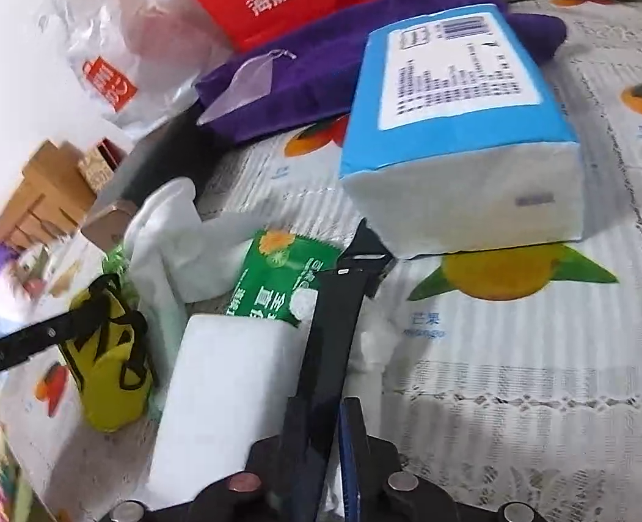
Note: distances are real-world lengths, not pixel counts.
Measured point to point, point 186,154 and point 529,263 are 28.0 centimetres apart.
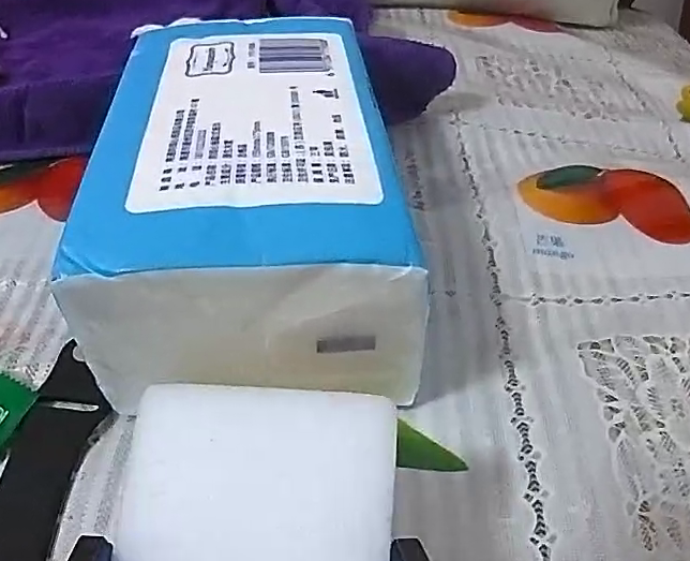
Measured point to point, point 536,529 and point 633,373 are 6.9 centimetres apart.
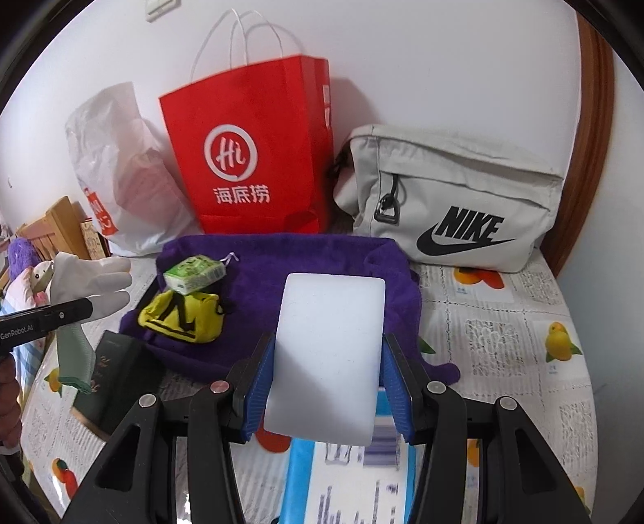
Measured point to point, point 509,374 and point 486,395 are 4.2 centimetres apart.
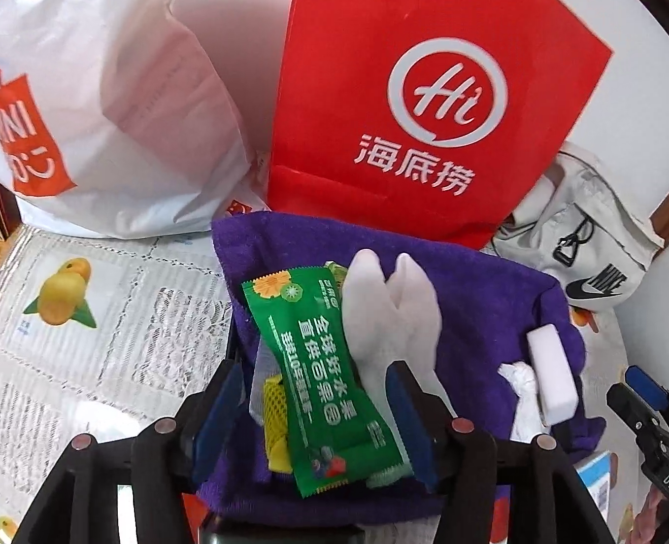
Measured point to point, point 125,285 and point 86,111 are 14.3 centimetres apart.
